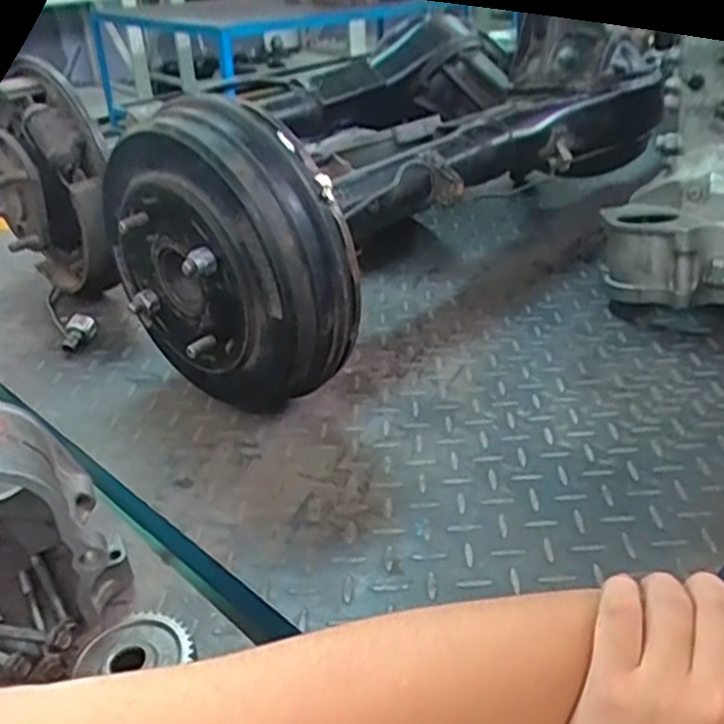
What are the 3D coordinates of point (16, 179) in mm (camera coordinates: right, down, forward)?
(-388, -205, 844)

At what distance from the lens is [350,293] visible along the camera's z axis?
1.965ft

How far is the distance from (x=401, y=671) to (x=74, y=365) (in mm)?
608

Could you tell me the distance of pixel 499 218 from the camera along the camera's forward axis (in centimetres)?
112.8

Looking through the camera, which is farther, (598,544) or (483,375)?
(483,375)

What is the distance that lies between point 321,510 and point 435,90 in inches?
38.22

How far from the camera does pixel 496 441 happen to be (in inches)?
25.09

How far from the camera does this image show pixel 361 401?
703 mm

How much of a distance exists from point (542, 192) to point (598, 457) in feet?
2.287

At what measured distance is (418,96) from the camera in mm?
1278

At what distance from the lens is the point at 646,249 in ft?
2.599

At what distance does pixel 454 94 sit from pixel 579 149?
11.77 inches

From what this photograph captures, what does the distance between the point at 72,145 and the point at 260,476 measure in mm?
455

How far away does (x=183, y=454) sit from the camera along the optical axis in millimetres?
641

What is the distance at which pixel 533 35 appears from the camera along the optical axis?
3.803 feet

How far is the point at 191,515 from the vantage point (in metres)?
0.569

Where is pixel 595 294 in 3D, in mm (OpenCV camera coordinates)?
(270, -78, 873)

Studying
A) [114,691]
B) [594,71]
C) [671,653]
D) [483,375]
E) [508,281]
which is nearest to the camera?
[114,691]

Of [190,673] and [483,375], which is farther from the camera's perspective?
[483,375]

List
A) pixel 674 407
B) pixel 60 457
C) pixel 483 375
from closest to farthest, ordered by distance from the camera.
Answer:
pixel 60 457 < pixel 674 407 < pixel 483 375

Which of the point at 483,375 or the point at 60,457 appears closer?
the point at 60,457

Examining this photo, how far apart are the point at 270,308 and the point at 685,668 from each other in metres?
0.383

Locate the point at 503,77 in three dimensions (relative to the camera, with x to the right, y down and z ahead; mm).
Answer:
(236, -477, 1261)
